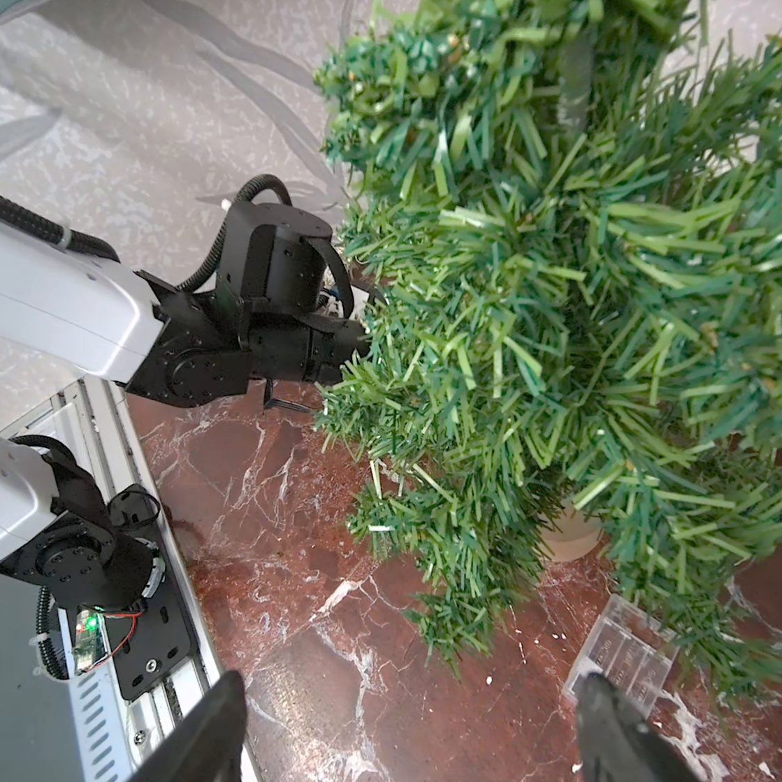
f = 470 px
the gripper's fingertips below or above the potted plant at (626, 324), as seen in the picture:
below
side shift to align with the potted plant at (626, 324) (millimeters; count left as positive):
-64
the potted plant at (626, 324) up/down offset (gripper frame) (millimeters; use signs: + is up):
49
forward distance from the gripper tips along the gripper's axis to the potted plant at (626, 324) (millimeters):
77
